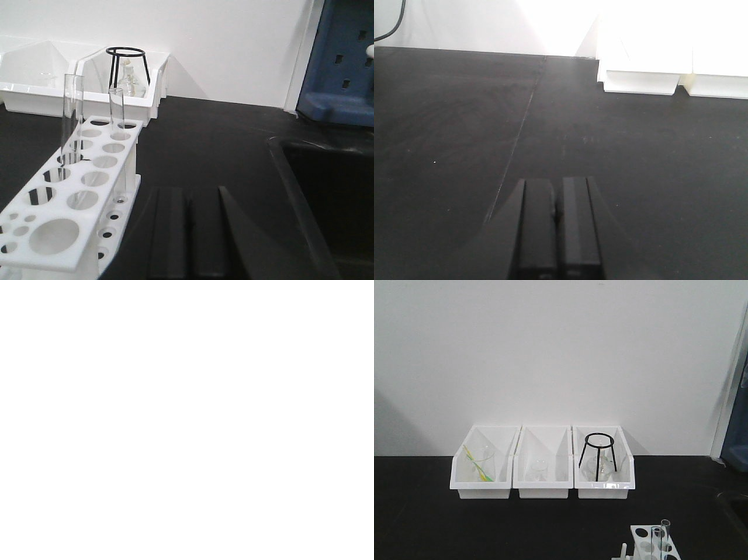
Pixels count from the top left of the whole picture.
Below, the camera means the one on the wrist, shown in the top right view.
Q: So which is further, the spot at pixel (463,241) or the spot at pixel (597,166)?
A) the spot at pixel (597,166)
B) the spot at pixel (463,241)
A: A) the spot at pixel (597,166)
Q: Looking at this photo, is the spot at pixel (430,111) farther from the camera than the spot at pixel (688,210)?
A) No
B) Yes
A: B) Yes
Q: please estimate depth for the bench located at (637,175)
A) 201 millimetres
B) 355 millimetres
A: B) 355 millimetres
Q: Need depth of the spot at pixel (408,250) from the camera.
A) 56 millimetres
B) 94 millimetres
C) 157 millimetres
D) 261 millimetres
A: D) 261 millimetres
